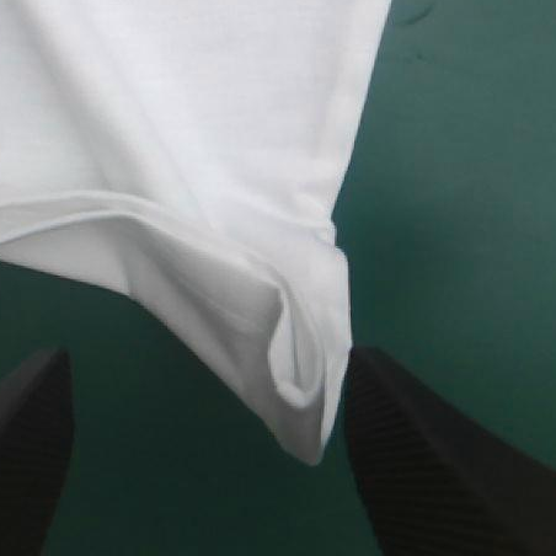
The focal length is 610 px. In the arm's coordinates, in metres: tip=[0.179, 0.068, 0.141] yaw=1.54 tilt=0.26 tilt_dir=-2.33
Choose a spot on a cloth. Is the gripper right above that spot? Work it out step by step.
Cloth: at (137, 131)
Where the gripper would land: (235, 316)
Offset right in the image ~ -0.030 m
Offset up in the image ~ 0.050 m
Image right, in the arm's axes = (cos(yaw), sin(yaw)) = (cos(1.54), sin(1.54)) = (0.031, 1.000)
Image up, in the arm's axes = (-sin(yaw), cos(yaw)) = (-1.000, 0.031)
Move = offset right * image right + offset up * image up = -0.030 * (0.031, 1.000) + 0.050 * (-1.000, 0.031) = (-0.051, -0.028) m
New position = tip + move = (0.179, 0.068) + (-0.051, -0.028) = (0.128, 0.040) m
Distance to move = sqrt((-0.051)**2 + (-0.028)**2) = 0.058 m
Lined up (within 0.02 m)? 0.058 >= 0.02, so no
